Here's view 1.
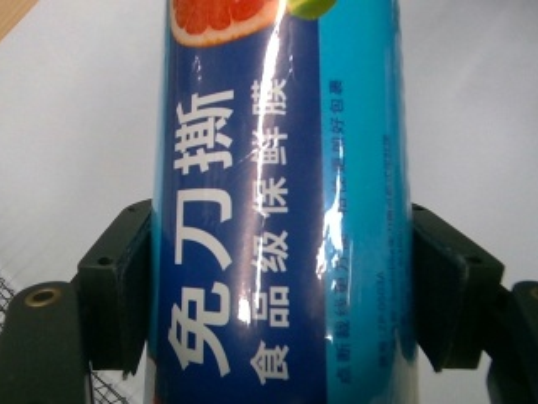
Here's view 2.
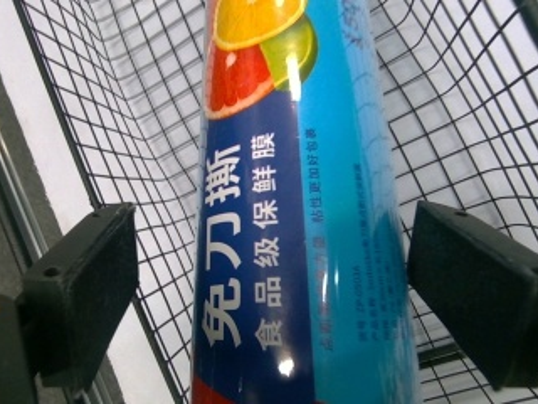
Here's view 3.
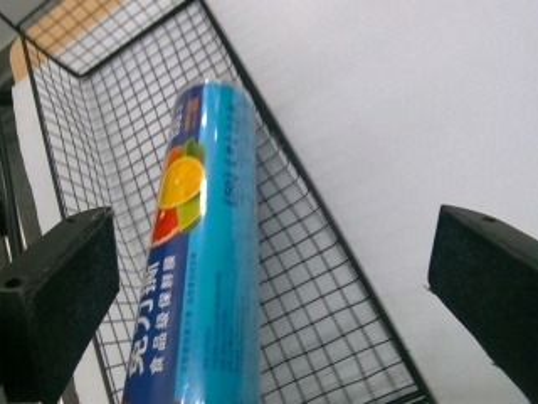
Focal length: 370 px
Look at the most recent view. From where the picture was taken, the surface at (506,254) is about 0.08 m away.
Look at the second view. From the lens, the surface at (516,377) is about 0.07 m away.
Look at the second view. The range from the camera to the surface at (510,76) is 0.17 m.
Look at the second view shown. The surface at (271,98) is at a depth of 0.10 m.
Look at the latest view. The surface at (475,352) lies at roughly 0.21 m from the camera.
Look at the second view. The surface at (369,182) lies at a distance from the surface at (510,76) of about 0.12 m.
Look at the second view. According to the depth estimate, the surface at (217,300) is 0.08 m from the camera.
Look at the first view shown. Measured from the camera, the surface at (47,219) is 0.27 m away.
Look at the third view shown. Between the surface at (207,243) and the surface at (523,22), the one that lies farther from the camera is the surface at (523,22).
